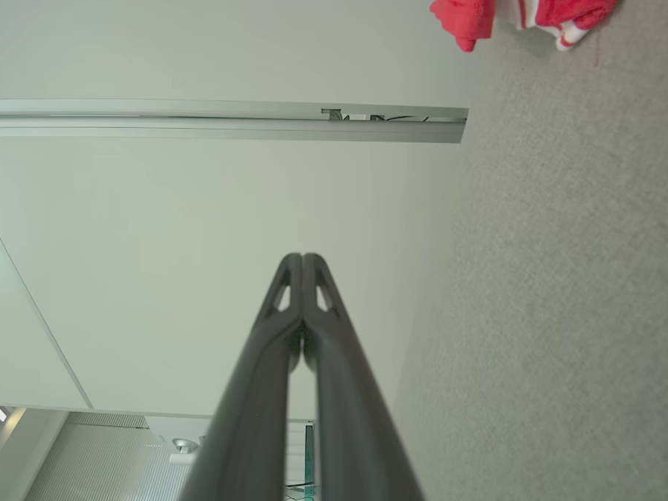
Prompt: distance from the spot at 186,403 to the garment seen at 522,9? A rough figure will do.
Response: Roughly 54in.

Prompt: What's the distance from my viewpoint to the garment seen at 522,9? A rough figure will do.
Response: The garment seen at 522,9 sits about 8in away.

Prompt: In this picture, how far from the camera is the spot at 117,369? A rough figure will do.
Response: It's roughly 44in from the lens.

